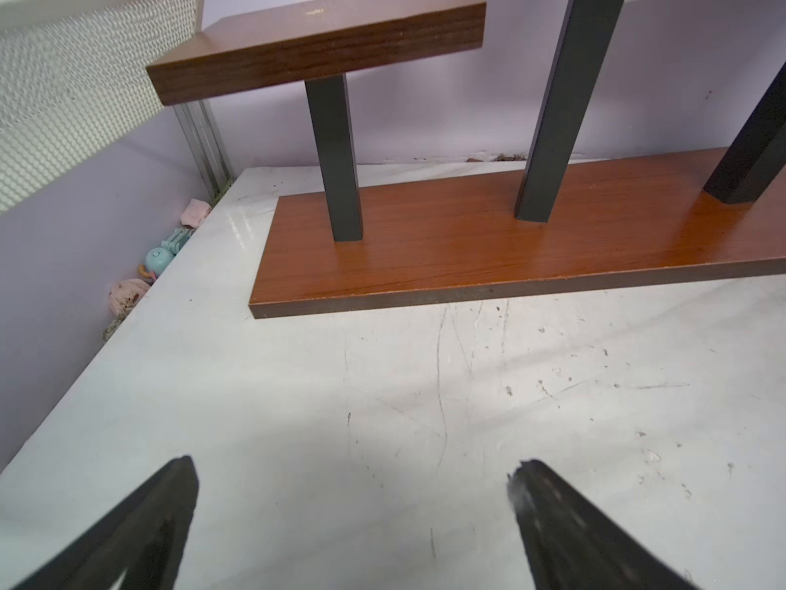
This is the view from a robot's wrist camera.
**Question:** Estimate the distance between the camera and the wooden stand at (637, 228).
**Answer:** About 260 mm.

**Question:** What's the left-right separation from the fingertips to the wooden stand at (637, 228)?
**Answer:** Right: 219 mm.

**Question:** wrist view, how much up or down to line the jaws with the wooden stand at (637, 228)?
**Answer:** Up: 12 mm.

